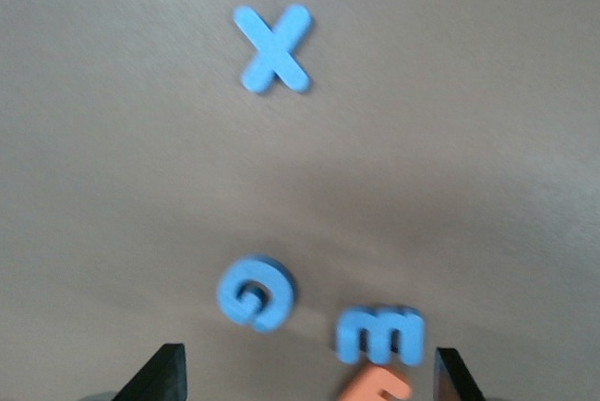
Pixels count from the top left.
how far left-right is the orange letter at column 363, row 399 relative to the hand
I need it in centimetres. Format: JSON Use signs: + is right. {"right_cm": 2.2}
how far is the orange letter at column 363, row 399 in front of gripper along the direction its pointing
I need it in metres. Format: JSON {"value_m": 0.023}
